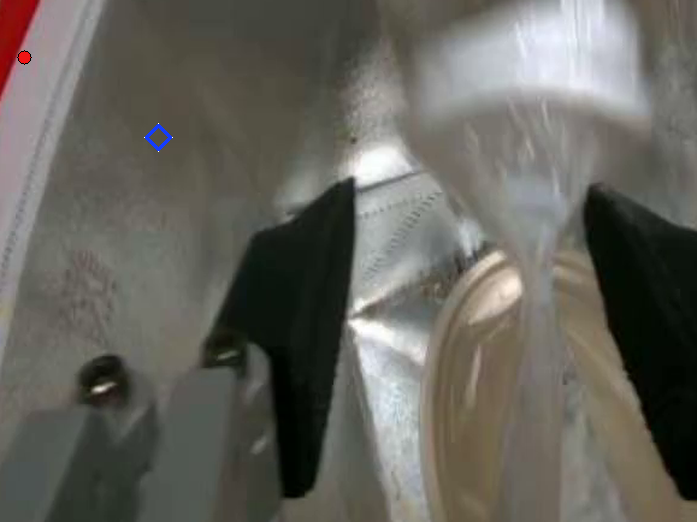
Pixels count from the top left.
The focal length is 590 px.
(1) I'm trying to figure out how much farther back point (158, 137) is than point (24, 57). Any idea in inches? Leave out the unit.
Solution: 2.0
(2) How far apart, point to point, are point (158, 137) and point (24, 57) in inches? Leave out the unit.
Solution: 2.3
